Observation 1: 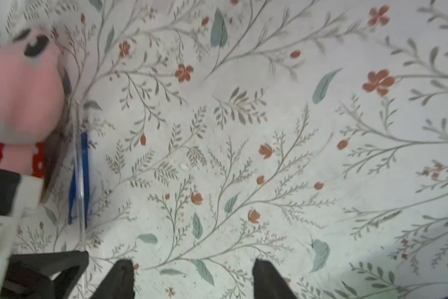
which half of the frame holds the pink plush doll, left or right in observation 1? Left
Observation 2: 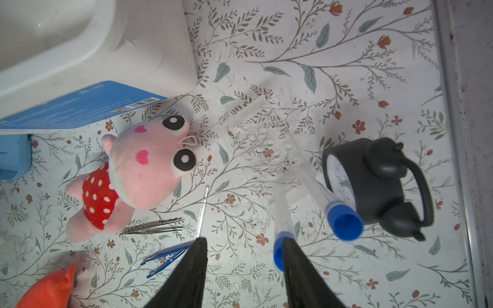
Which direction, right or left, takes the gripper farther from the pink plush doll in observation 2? Right
